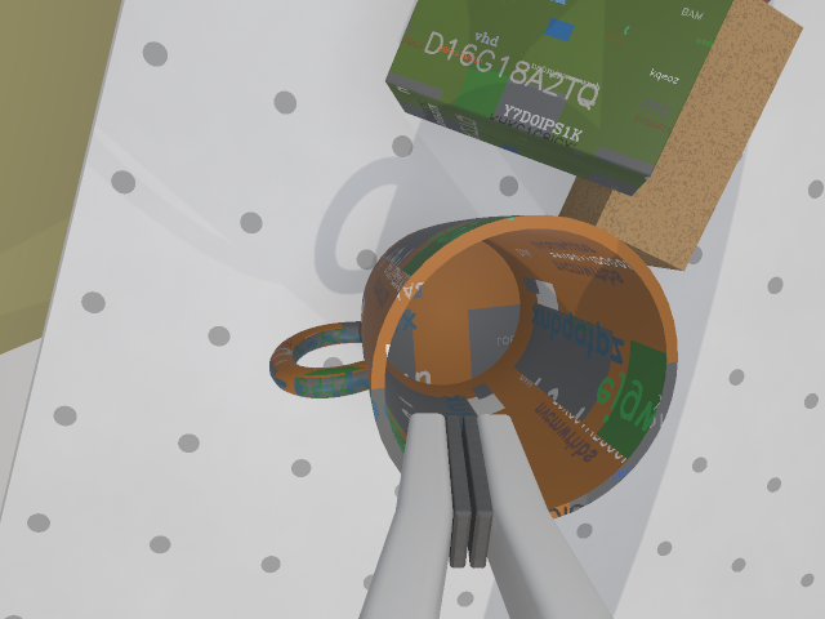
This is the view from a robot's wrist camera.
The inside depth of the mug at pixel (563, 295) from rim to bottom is 11.5 cm.
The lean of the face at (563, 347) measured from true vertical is 2°.
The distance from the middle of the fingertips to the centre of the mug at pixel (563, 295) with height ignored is 3.9 cm.
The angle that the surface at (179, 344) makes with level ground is 0°.
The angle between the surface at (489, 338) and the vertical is 90°.
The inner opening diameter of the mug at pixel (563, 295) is 9.1 cm.
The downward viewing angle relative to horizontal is 76°.
